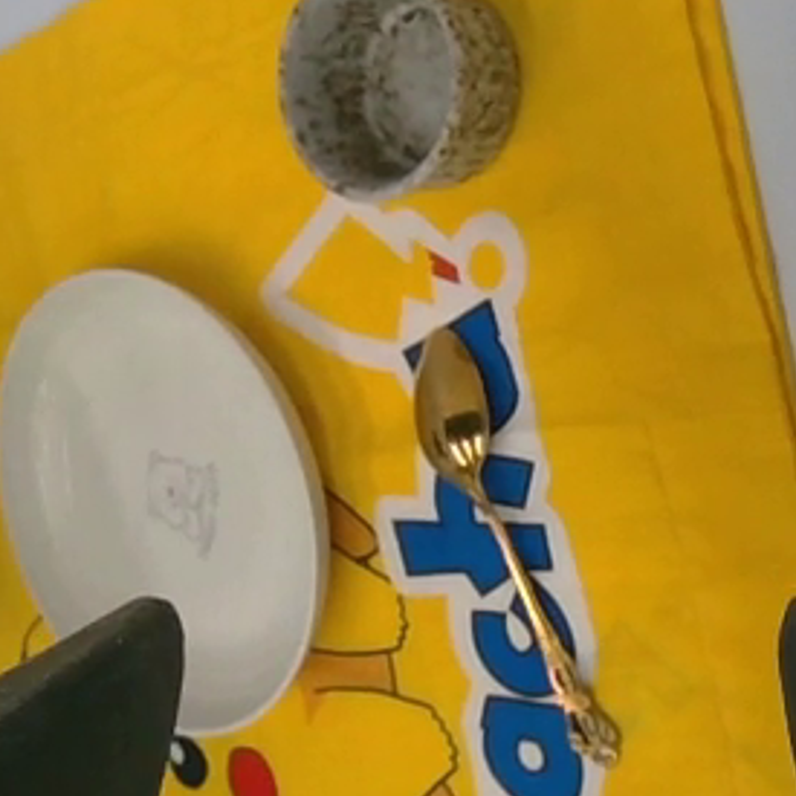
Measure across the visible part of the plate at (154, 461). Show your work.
Physical span ~ 19.5 cm
Opposite edges: (87, 272), (238, 726)
Span in pixels = sqrt((238 - 87)**2 + (726 - 272)**2) = 478 px
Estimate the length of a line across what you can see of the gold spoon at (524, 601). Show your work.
Physical span ~ 15.4 cm
Opposite edges: (426, 346), (583, 754)
Span in pixels = sqrt((583 - 426)**2 + (754 - 346)**2) = 437 px
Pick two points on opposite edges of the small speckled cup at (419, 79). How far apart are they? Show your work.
Physical span ~ 7.7 cm
Opposite edges: (282, 79), (519, 79)
Span in pixels = 519 - 282 = 237 px
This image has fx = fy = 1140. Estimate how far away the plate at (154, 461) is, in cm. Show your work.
Depth = focal length * physical span / span in pixels = 1140 * 19.5 / 478 = 46.5 cm
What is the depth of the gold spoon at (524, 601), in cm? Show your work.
Depth = focal length * physical span / span in pixels = 1140 * 15.4 / 437 = 40.2 cm
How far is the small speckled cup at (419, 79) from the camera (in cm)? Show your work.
Depth = focal length * physical span / span in pixels = 1140 * 7.7 / 237 = 37.0 cm
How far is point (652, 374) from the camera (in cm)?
35.4
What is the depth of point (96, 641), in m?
0.121
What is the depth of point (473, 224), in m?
0.378
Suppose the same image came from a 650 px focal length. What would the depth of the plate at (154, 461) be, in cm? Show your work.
Depth = focal length * physical span / span in pixels = 650 * 19.5 / 478 = 26.5 cm
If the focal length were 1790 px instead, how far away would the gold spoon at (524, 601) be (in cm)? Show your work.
Depth = focal length * physical span / span in pixels = 1790 * 15.4 / 437 = 63.1 cm
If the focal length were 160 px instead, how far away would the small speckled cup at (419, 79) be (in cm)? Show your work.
Depth = focal length * physical span / span in pixels = 160 * 7.7 / 237 = 5.2 cm
